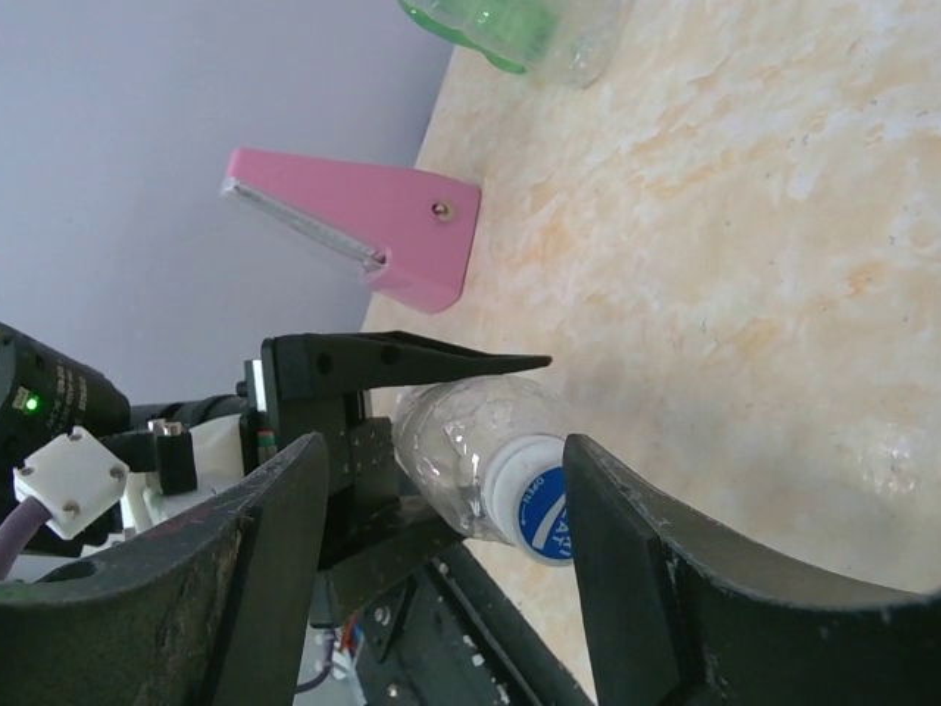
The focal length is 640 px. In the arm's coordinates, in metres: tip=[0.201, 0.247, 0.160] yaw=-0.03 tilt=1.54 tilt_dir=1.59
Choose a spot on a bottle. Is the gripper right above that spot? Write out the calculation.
Bottle: at (482, 427)
Going straight down, the gripper lands at: (534, 470)
Gap right in the picture ≈ -0.032 m
Gap up in the picture ≈ 0.030 m
Picture right, in the arm's axes = (cos(yaw), sin(yaw)) = (cos(-0.03), sin(-0.03)) = (1.000, -0.030)
Picture up, in the arm's axes = (-sin(yaw), cos(yaw)) = (0.030, 1.000)
Move = gap right × picture right + gap up × picture up = -0.032 × (1.000, -0.030) + 0.030 × (0.030, 1.000) = (-0.031, 0.031) m
New position = tip + move = (0.201, 0.247) + (-0.031, 0.031) = (0.170, 0.278) m
Length of the move = √((-0.031)² + 0.031²) = 0.044 m
Lined up (within 0.02 m)? 0.044 ≥ 0.02, so no
